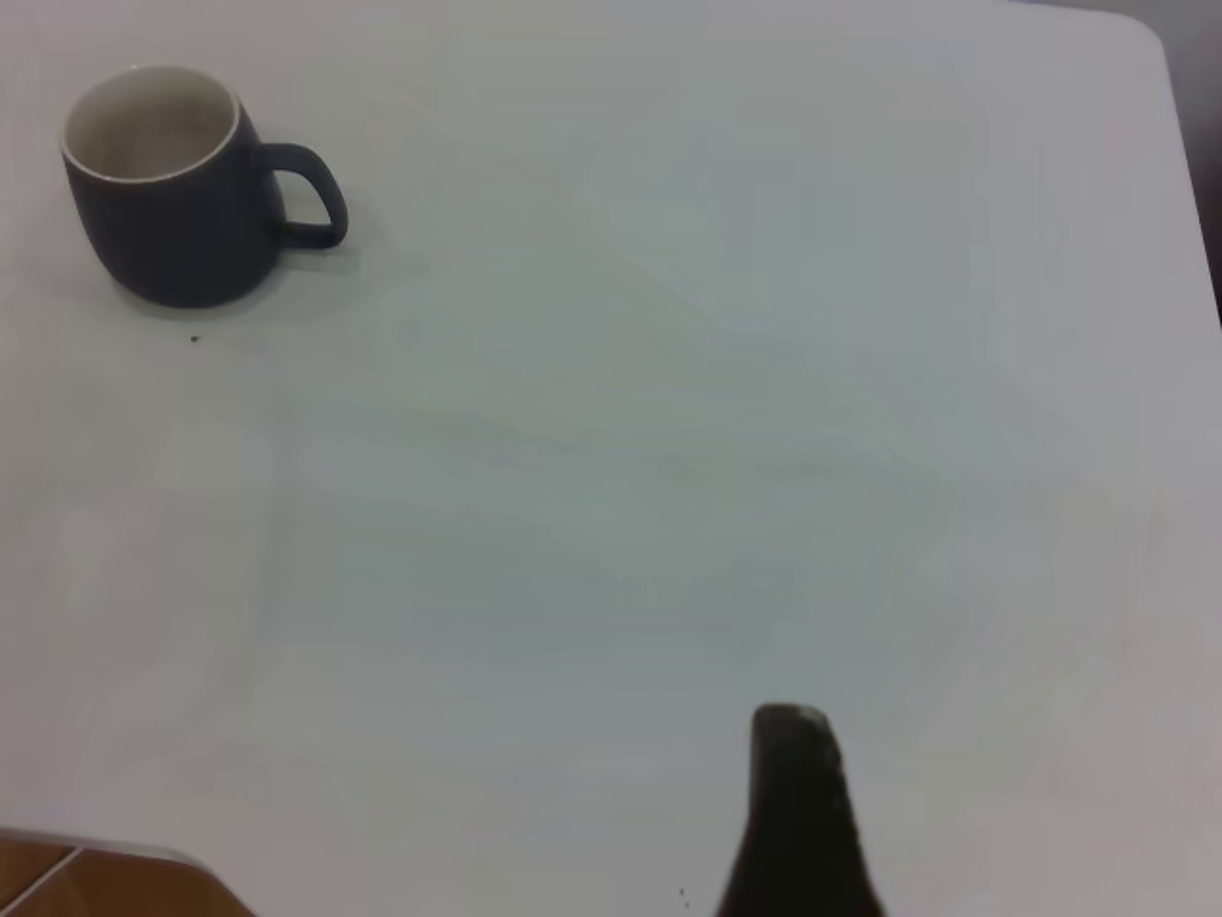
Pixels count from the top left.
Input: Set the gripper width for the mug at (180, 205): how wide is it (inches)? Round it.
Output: 4 inches
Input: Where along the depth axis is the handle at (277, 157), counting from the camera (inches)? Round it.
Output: 22 inches
